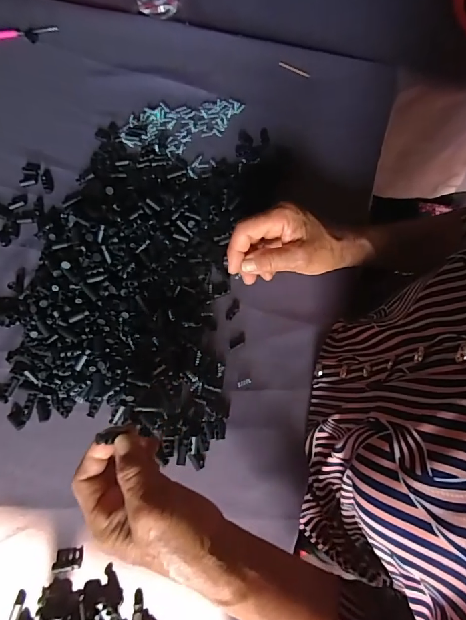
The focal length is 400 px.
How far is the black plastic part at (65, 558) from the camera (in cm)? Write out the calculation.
Endpoints: (53, 563), (82, 563)
Actual span ≈ 2.6 cm
Apparent span = 82 - 53 = 29 px
Depth = focal length * actual span / apparent span = 400 * 2.6 / 29 = 35.9 cm
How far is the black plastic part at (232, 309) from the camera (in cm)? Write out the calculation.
Endpoints: (238, 299), (226, 320)
Actual span ≈ 2.5 cm
Apparent span = sqrt((238 - 226)^2 + (320 - 299)^2) = 24 px
Depth = focal length * actual span / apparent span = 400 * 2.5 / 24 = 41.7 cm
